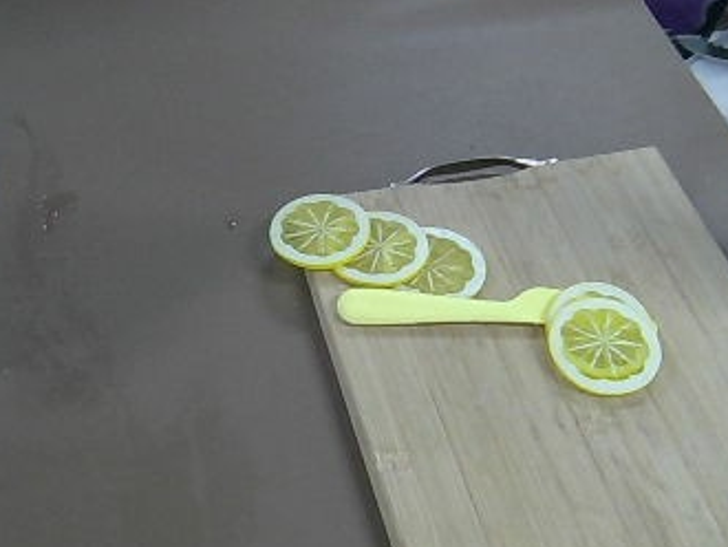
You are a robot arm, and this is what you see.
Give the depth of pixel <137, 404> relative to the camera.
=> From the viewpoint of this photo, pixel <137, 404> is 53.2 centimetres away.
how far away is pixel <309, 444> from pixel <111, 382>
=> The 3D distance between pixel <111, 382> and pixel <309, 444> comes to 11.4 centimetres.
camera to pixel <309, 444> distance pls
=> The range from the camera to pixel <309, 444> is 52.6 centimetres.
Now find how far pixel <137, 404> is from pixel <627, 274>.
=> The actual distance between pixel <627, 274> and pixel <137, 404> is close to 28.5 centimetres.
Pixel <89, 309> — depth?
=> In this image, the depth of pixel <89, 309> is roughly 57.1 centimetres.
